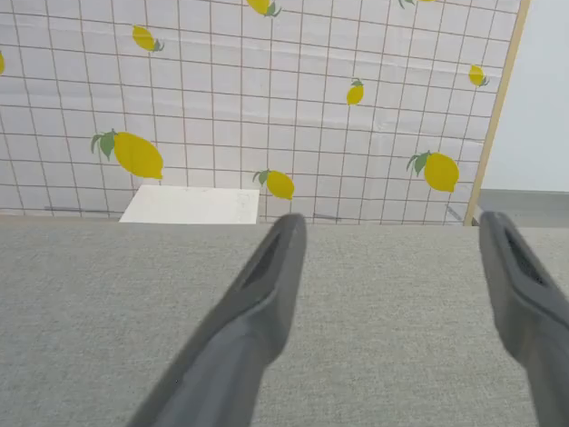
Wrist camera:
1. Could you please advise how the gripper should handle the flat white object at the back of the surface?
Approach it slowly and grip it gently by an edge, taking care not to bump the backdrop behind it.
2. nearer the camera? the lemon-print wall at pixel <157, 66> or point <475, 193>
the lemon-print wall at pixel <157, 66>
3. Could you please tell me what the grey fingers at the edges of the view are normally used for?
Gripping and picking up objects
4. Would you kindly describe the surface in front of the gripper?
A flat, grey, textured surface
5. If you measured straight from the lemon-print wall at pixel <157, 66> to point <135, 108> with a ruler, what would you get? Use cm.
8.9 cm
